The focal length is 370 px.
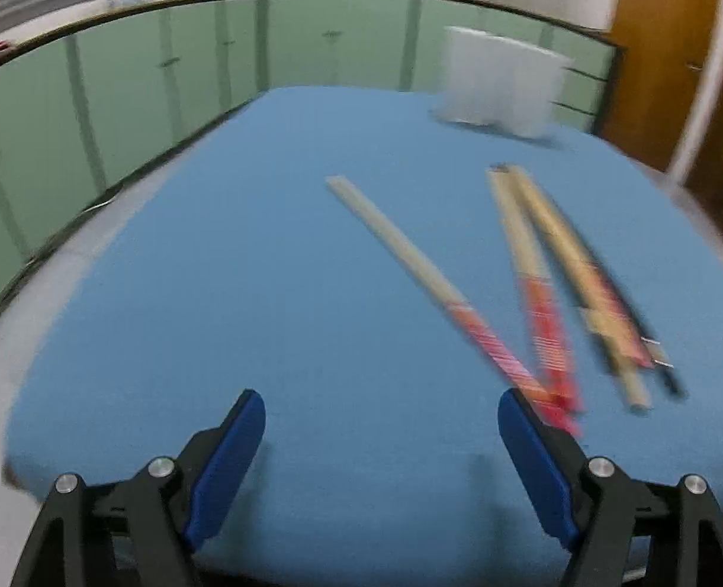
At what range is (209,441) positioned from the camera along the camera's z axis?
84mm

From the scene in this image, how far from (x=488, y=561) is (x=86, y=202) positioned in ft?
5.019

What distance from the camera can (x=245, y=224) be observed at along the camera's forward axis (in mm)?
235

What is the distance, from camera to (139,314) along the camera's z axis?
17.6cm

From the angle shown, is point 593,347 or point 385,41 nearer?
point 593,347

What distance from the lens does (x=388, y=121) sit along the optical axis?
39.3cm

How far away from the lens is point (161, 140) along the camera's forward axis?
1358 mm

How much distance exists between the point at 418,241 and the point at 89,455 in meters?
0.221

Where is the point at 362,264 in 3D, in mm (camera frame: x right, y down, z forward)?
(1, -17, 209)

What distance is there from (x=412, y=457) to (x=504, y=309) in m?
0.100

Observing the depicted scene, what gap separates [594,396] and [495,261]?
4.10 inches

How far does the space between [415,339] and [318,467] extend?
0.076 meters

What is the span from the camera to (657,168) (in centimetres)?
201.3

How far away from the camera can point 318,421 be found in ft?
0.463

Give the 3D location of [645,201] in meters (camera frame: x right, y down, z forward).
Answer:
(0.332, -0.113, 0.323)

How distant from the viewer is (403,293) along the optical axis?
7.67 inches

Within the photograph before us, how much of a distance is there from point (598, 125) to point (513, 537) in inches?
88.79

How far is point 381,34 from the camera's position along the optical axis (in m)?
1.653

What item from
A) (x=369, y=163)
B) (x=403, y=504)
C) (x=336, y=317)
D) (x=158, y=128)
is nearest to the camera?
(x=403, y=504)

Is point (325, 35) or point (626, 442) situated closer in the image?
point (626, 442)

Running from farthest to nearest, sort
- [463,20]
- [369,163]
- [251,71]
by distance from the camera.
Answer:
[251,71], [463,20], [369,163]

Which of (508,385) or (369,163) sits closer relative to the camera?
(508,385)

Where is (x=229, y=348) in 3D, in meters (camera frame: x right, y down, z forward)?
(-0.063, 0.026, 0.165)
